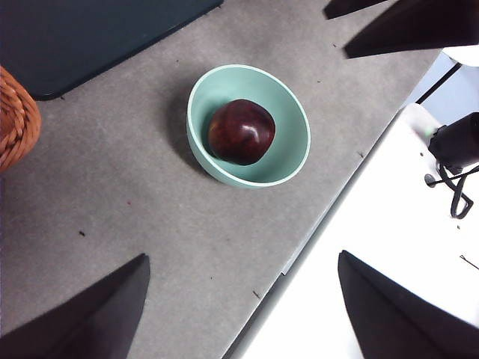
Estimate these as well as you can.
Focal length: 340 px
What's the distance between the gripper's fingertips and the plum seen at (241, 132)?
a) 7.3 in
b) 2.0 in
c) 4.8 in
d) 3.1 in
a)
